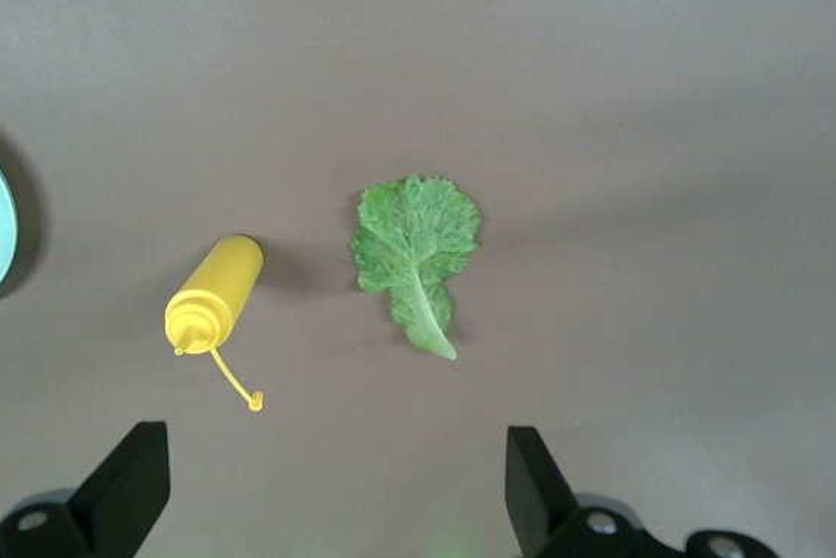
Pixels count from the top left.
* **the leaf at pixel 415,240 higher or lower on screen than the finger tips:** higher
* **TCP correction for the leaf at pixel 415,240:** right 4.4 cm, up 0.9 cm
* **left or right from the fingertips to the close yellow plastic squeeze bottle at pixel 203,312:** left
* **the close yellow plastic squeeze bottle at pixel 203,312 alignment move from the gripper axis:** left 10.4 cm, down 2.0 cm
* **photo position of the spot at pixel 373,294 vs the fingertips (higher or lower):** higher
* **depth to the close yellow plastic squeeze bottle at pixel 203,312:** 38.1 cm
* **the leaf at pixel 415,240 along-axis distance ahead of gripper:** 35.3 cm
